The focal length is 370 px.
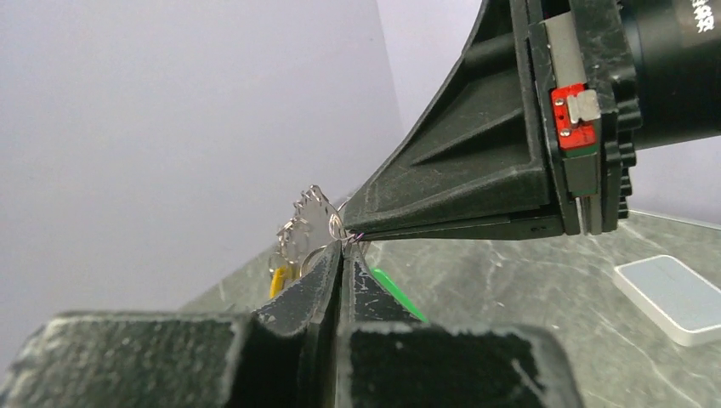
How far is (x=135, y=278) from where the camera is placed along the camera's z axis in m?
0.574

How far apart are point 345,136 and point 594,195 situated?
2.287 feet

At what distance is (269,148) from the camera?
2.221 feet

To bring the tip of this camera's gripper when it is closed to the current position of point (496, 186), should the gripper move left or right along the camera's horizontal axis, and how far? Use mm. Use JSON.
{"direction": "right", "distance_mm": 48}

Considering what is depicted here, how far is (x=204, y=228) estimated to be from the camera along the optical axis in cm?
63.0

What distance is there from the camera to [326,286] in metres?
0.096

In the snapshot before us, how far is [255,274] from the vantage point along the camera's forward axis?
2.143 feet

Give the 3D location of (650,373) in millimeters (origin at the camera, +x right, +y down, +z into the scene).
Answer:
(285, 164, 355)

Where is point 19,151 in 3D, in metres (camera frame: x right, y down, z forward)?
(-0.422, -0.068, 0.450)

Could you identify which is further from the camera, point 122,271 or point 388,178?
point 122,271

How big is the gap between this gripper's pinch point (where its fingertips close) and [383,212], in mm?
23

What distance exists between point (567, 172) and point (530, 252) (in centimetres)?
47.7

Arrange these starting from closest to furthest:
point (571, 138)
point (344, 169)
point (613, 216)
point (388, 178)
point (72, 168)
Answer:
point (571, 138), point (613, 216), point (388, 178), point (72, 168), point (344, 169)

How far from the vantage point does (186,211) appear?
1.979 ft

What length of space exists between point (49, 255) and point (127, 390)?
0.617 m

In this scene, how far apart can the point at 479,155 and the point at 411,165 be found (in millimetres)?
27

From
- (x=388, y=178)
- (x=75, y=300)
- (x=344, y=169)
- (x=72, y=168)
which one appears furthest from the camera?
(x=344, y=169)

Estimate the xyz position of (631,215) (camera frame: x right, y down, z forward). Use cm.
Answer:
(40.6, 1.4, 54.2)

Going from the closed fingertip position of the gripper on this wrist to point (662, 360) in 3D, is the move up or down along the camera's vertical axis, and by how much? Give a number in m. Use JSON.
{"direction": "down", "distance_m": 0.137}

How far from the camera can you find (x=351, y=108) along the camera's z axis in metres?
0.777

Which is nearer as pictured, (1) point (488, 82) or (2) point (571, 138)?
(2) point (571, 138)

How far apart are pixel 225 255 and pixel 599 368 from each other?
578 mm

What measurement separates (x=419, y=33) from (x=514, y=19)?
653 mm

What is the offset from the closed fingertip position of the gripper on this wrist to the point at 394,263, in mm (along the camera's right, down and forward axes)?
(62, 73, 437)

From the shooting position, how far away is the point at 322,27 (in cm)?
68.6

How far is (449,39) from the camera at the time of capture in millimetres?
681
